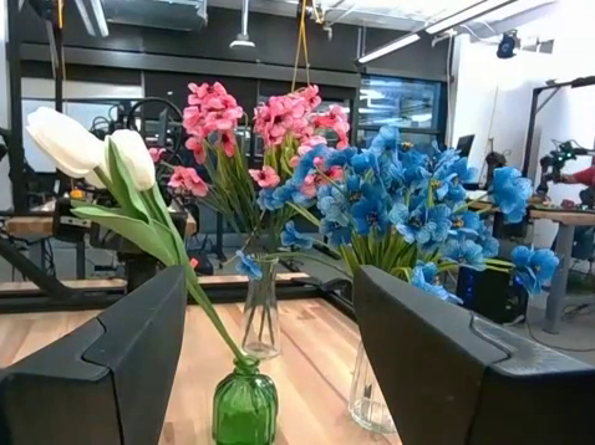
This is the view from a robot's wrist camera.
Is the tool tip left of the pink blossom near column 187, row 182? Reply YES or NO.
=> NO
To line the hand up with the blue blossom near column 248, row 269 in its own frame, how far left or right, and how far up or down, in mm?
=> 3 millimeters left and 177 millimeters down
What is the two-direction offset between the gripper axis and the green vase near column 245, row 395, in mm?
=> 7 millimeters left and 237 millimeters down
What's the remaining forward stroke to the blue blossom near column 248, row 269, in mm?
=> 346 millimeters
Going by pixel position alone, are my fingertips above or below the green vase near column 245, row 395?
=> above
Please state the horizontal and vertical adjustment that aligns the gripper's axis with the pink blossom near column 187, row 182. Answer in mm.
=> 76 millimeters left and 76 millimeters down
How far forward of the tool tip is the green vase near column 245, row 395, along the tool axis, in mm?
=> 203 millimeters
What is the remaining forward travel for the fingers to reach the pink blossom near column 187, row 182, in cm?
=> 37.5 centimeters
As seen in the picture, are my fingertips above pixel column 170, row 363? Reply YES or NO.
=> YES
